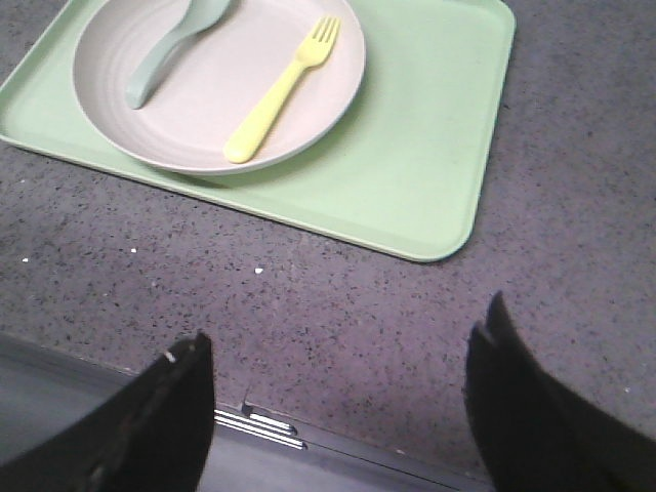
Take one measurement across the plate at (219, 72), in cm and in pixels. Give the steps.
Physical size ≈ 21.3 cm
Edge pixels: (74, 87), (358, 87)
Size in pixels = 358 − 74 = 284 px
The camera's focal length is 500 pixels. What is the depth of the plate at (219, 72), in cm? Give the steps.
Depth = focal length × physical size ÷ size in pixels = 500 × 21.3 ÷ 284 = 37.5 cm
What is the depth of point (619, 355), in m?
0.314
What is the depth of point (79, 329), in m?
0.327
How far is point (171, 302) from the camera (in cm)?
33.4
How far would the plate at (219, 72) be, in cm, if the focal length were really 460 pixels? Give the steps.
Depth = focal length × physical size ÷ size in pixels = 460 × 21.3 ÷ 284 = 34.5 cm
